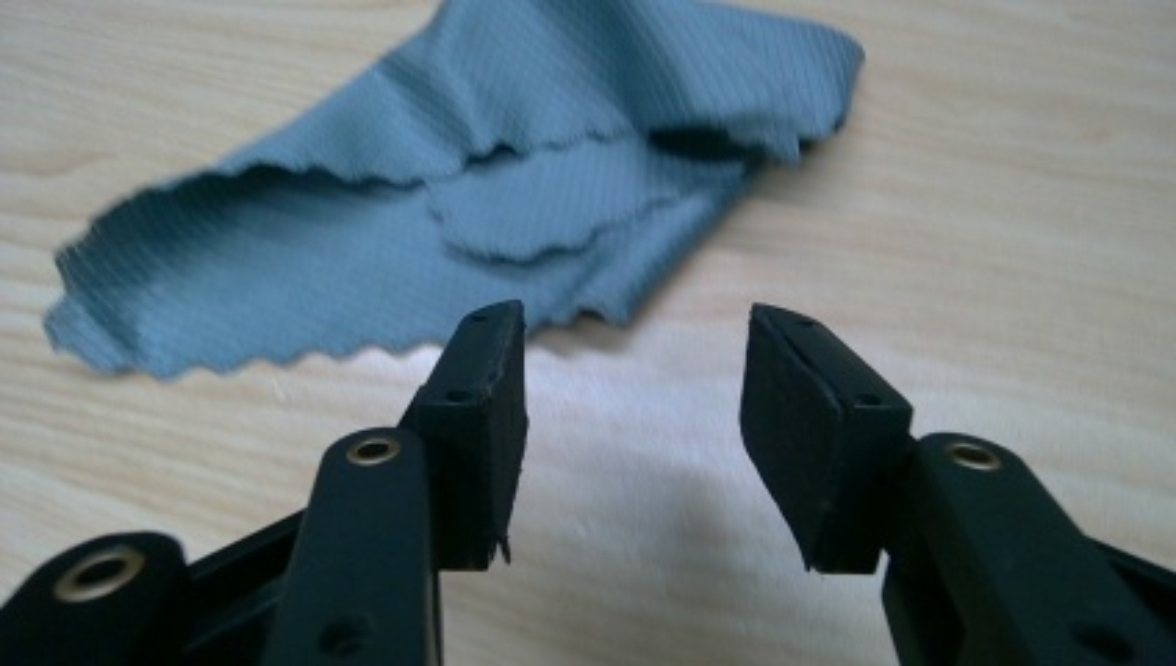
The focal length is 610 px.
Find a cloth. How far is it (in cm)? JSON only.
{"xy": [459, 209], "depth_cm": 16.5}
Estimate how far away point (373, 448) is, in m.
0.070
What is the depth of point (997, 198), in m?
0.166
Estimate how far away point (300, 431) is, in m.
0.132
